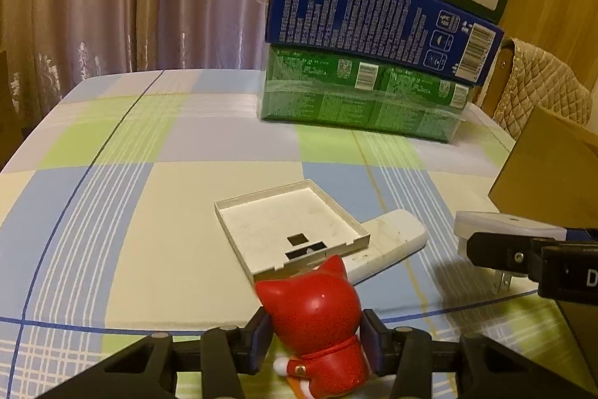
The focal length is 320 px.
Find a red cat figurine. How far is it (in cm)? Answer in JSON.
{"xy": [313, 321], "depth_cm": 13.0}
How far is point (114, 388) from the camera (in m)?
0.06
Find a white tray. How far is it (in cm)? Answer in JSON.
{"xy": [283, 228], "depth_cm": 23.0}
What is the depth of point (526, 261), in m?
0.12
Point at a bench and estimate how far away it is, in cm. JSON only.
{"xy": [114, 207], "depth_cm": 22.1}
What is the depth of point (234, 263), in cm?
21.0
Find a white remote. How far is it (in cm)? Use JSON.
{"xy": [393, 241], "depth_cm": 23.2}
